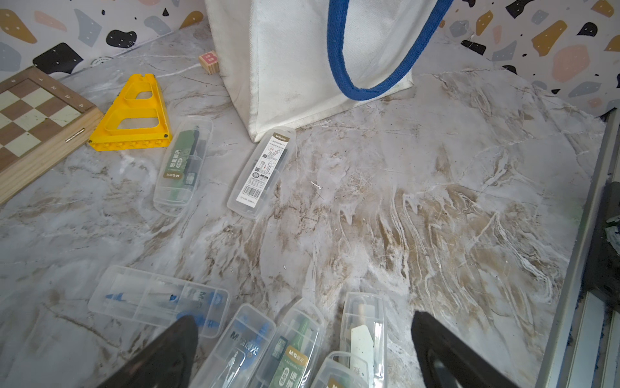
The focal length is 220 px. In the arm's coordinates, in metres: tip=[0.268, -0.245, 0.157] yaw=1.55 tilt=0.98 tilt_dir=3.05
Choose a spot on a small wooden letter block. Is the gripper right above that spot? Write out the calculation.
Small wooden letter block: pixel (210, 62)
Spot straight below the gripper: (293, 329)
Gap right in the picture ≈ -0.148 m
Gap up in the picture ≈ 0.364 m
Picture right, in the arm's axes = (cos(yaw), sin(yaw)) = (cos(1.55), sin(1.55)) = (0.021, 1.000)
Picture up, in the arm's axes = (-sin(yaw), cos(yaw)) = (-1.000, 0.021)
Move = gap right · picture right + gap up · picture up = -0.148 · (0.021, 1.000) + 0.364 · (-1.000, 0.021) = (-0.367, -0.140) m
Goal = tip + move = (0.268, -0.245) + (-0.367, -0.140) = (-0.099, -0.385) m
Distance to move = √((-0.367)² + (-0.140)²) = 0.393 m
Lined up (within 0.02 m)? 0.393 ≥ 0.02, so no
